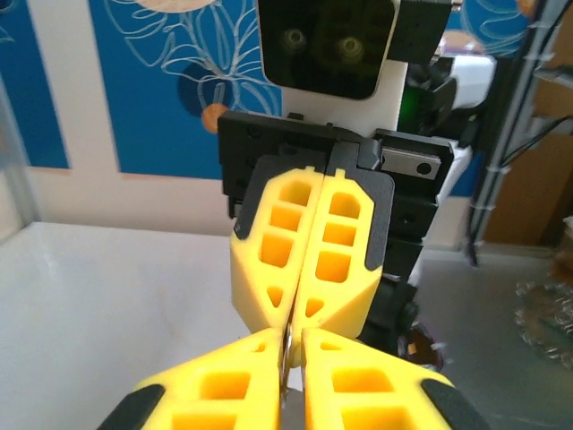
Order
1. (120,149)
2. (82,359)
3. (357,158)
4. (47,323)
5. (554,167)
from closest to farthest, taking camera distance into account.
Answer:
(357,158), (82,359), (47,323), (120,149), (554,167)

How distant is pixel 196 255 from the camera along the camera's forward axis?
735 millimetres

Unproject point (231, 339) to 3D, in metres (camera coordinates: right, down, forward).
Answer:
(-0.086, 0.195, 0.545)

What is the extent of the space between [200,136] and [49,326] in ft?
1.412

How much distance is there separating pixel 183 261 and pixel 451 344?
0.511 meters

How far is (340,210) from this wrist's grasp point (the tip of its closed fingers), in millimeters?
54

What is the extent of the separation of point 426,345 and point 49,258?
722 millimetres

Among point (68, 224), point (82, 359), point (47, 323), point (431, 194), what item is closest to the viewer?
point (431, 194)

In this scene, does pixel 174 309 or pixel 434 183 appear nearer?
pixel 434 183

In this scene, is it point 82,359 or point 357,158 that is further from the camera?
point 82,359

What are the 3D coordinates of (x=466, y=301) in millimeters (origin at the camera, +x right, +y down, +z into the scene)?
(331, 161, 647)

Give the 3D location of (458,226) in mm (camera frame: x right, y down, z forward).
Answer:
(383, 26, 781)

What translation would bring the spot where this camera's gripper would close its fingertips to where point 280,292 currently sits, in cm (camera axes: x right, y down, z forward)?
(-0.4, -1.1, 1.5)

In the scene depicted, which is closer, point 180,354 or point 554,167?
point 180,354

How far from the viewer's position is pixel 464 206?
2.489 ft

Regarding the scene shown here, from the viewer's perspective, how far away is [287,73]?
124mm

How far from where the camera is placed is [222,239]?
2.591ft

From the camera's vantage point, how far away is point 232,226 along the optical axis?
2.702 feet

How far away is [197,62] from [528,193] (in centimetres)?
90.8

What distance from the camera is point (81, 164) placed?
78.0 centimetres

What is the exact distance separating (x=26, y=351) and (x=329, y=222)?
58.7 cm

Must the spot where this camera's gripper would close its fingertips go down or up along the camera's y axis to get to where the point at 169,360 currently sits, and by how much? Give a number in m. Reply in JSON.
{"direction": "down", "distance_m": 0.177}

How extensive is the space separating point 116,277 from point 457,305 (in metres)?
0.635

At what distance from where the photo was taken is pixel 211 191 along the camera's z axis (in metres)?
0.785

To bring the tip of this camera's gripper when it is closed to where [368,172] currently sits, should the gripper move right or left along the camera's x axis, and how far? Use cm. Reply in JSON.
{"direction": "right", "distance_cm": 2.8}

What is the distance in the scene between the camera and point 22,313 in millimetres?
569

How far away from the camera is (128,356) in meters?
0.510
